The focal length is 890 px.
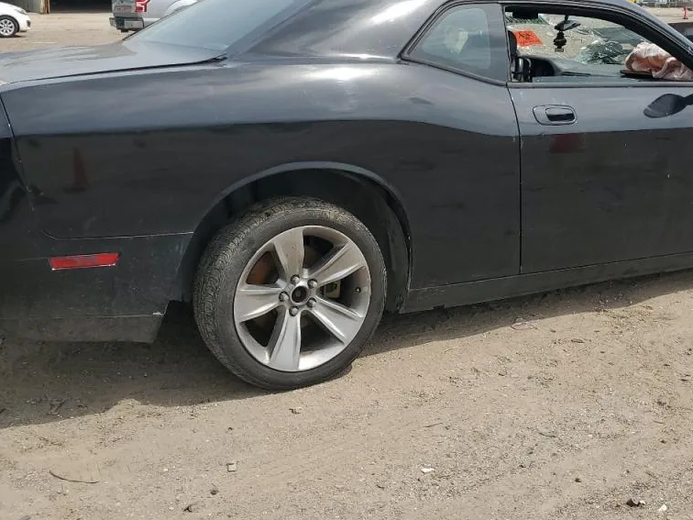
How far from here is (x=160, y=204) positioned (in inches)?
125

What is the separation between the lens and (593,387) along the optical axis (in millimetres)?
3567

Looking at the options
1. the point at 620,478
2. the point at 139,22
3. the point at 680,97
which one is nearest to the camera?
the point at 620,478

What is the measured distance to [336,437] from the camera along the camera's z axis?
324 cm

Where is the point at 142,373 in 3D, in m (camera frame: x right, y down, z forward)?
(-0.82, 0.45, 3.74)

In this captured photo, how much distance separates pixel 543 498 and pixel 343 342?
42.2 inches

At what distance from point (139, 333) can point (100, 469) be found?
1.64 ft

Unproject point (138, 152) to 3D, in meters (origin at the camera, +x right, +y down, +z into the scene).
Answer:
(-0.70, -0.37, 3.08)

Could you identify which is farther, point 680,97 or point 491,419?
point 680,97

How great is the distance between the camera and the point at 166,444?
3216mm

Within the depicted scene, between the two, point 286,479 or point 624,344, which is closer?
point 286,479

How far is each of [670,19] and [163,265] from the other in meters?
37.6

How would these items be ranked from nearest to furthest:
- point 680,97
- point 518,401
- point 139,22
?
point 518,401, point 680,97, point 139,22

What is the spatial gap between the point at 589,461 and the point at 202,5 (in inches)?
108

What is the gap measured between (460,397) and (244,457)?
2.92ft

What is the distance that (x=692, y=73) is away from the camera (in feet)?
14.1

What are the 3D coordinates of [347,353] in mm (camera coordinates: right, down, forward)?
(9, 371, 3614)

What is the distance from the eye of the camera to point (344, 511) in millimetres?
2805

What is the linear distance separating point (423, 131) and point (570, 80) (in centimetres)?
95

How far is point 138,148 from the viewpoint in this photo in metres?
3.08

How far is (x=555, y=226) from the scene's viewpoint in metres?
3.87

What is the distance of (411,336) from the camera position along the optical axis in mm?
4124

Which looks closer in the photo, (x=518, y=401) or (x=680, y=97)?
(x=518, y=401)
